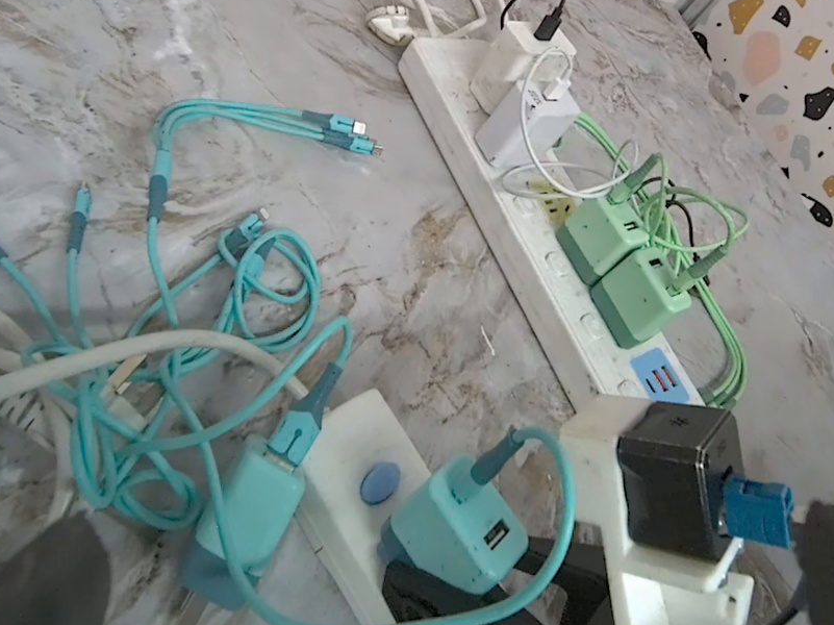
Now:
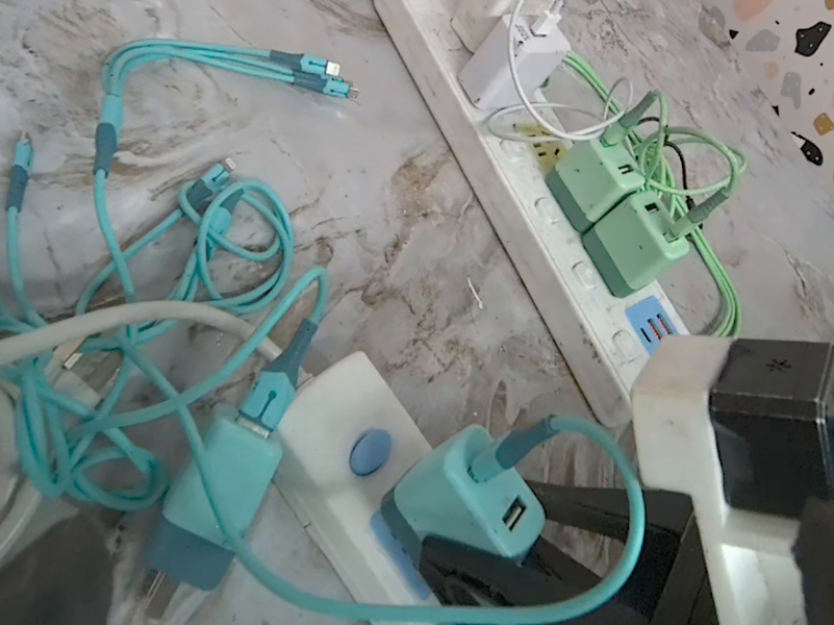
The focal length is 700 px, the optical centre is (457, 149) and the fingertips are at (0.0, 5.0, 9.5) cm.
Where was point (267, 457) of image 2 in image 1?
[291, 491]
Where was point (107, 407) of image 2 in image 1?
[151, 432]
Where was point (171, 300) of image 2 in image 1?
[210, 331]
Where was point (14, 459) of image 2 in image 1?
[69, 475]
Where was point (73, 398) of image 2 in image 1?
[123, 421]
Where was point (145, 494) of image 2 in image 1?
[182, 515]
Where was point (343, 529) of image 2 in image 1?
[352, 557]
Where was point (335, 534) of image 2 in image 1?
[346, 561]
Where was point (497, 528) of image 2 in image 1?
[479, 548]
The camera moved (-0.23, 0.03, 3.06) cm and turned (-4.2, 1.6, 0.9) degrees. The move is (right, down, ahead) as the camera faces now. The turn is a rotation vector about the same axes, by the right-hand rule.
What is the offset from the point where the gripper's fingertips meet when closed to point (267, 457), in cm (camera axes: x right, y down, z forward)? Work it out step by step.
Match in image 1: (291, 491)
Lens distortion: small, but non-square pixels can throw off triangulation
Depth by eye ≈ 23.2 cm
Right of the camera ≈ -6.3 cm
Down from the camera ≈ 9.5 cm
Offset = (right, down, depth) - fingertips = (-6.3, 9.5, 23.2) - (0.0, 5.0, 9.5) = (-6.3, 4.5, 13.7) cm
Between the fingers? no
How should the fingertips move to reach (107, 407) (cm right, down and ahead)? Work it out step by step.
Match in image 1: (151, 432)
Lens distortion: small
Without the rotation = (151, 432) rotated by (4.2, -1.6, -0.9) degrees = (140, 382)
Parallax in x = 140 - 107 = 33 px
Pixels from centre = 140 - 457 = -317 px
Depth = (focal length · move right - pixels from centre · move ahead) / parallax = (700 · (-0.23) - (-317) · 3.06) / 33 = (-161 - (-970.02)) / 33 = 809.02 / 33 = 24.5 cm
Right of the camera ≈ -12.2 cm
Down from the camera ≈ 8.4 cm
Offset = (right, down, depth) - fingertips = (-12.2, 8.4, 24.5) - (0.0, 5.0, 9.5) = (-12.2, 3.4, 15.0) cm
Between the fingers? no
